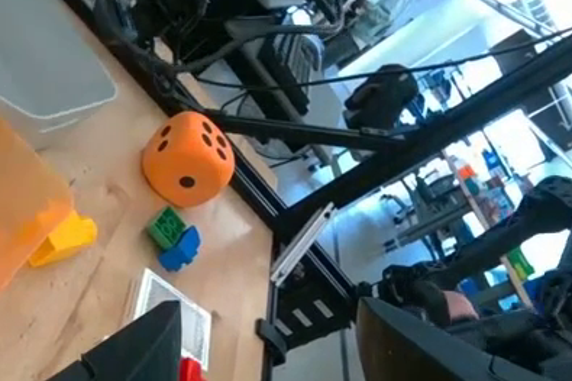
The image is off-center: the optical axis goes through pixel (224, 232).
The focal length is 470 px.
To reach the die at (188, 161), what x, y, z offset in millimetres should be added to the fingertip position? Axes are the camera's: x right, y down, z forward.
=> -48, -96, 402
